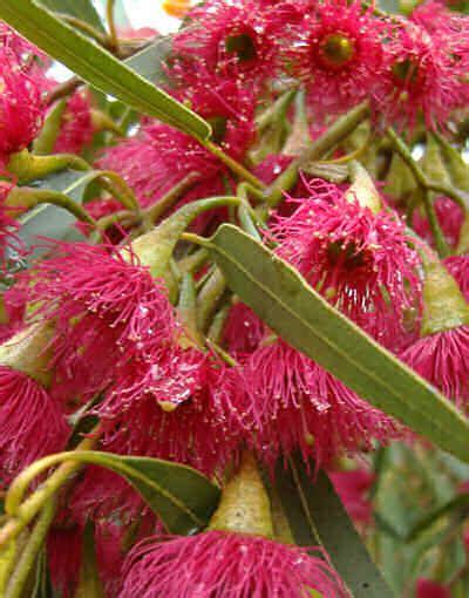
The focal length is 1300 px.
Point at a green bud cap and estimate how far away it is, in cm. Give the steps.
Location: (244, 503)
Opposite edges: (242, 532), (249, 453)
Apparent size = sqrt((249 - 242)^2 + (532 - 453)^2) = 79 px
Physical size: about 1.4 cm
Distance = focal length * physical size / apparent size = 1300 * 1.4 / 79 = 23.0 cm
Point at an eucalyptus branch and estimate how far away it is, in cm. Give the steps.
Location: (427, 190)
Opposite edges: (391, 128), (449, 252)
Apparent size = sqrt((449 - 391)^2 + (252 - 128)^2) = 137 px
Physical size: about 3.1 cm
Distance = focal length * physical size / apparent size = 1300 * 3.1 / 137 = 29.4 cm
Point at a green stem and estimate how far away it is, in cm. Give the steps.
Location: (318, 150)
Opposite edges: (266, 199), (367, 103)
Apparent size = sqrt((367 - 266)^2 + (199 - 103)^2) = 139 px
Physical size: about 3.1 cm
Distance = focal length * physical size / apparent size = 1300 * 3.1 / 139 = 29.0 cm
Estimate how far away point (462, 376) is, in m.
0.26
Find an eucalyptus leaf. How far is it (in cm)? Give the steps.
Location: (163, 488)
Opposite edges: (68, 453), (212, 512)
Apparent size = sqrt((212 - 68)^2 + (512 - 453)^2) = 156 px
Physical size: about 2.7 cm
Distance = focal length * physical size / apparent size = 1300 * 2.7 / 156 = 22.5 cm
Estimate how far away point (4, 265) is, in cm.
25.6
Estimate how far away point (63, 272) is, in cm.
24.3
